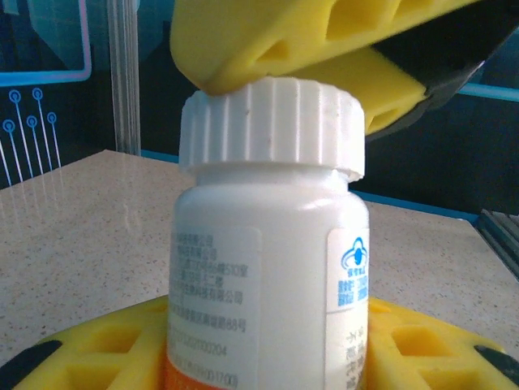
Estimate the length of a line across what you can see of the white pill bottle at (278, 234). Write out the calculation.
True size: about 3.9 cm
Edges: (172, 232), (369, 237)
Apparent size = sqrt((369 - 172)^2 + (237 - 232)^2) = 197 px
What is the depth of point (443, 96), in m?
0.104
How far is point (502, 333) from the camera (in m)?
0.307
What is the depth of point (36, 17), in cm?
45.4
